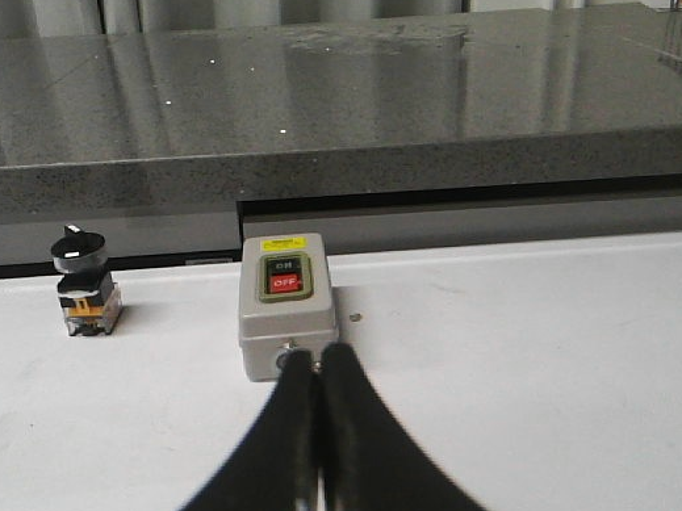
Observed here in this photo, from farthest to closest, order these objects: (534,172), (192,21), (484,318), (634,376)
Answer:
(192,21) → (534,172) → (484,318) → (634,376)

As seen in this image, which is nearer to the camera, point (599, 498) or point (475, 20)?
point (599, 498)

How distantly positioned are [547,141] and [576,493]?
10.68 inches

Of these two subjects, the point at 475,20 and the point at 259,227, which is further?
the point at 475,20

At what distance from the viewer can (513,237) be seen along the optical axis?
0.556 m

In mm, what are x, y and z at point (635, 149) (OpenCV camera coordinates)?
(228, -83, 512)

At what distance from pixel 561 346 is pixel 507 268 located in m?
0.100

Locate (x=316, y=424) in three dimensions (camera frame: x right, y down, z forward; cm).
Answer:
(-0.3, 2.3, 9.0)

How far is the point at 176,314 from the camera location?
0.469 meters

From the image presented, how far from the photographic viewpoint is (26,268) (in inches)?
20.45

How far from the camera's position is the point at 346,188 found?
510mm

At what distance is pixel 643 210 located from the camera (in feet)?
1.820

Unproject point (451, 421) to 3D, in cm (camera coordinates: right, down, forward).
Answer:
(6.1, 9.2, 37.2)

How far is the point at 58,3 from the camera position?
0.999 metres

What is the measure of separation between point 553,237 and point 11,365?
428 millimetres

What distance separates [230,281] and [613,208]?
0.322 metres

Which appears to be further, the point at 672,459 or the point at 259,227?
the point at 259,227

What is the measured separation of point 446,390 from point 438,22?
71.3 cm

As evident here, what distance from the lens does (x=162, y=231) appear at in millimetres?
521

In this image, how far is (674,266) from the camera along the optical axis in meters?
0.515

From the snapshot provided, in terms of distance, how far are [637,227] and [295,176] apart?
0.296 metres

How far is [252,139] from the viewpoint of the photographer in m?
0.519

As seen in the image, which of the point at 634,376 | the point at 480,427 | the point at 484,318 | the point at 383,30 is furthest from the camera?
the point at 383,30
